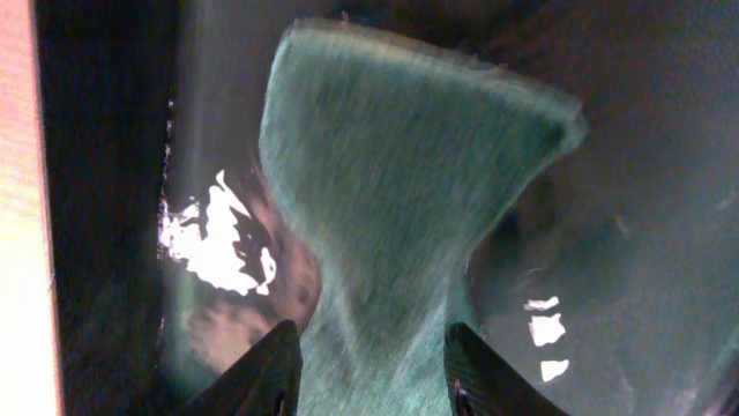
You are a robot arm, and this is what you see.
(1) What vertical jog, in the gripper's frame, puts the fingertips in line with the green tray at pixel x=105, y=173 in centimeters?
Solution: On the wrist cam picture, the green tray at pixel x=105, y=173 is away from where the fingers aim, vertically, by 3.8 cm up.
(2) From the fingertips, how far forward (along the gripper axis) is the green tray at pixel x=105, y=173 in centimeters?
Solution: Moving straight along its axis, the tool tip reaches the level of the green tray at pixel x=105, y=173 after 1.9 cm.
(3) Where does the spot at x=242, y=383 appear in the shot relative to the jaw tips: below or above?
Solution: The spot at x=242, y=383 appears below the jaw tips in the shot.
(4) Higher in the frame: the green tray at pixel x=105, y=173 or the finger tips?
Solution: The green tray at pixel x=105, y=173 is higher in the frame.
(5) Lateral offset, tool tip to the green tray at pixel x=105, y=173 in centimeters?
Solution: Laterally, the green tray at pixel x=105, y=173 lies away from the gripper tips by 6.8 cm left.
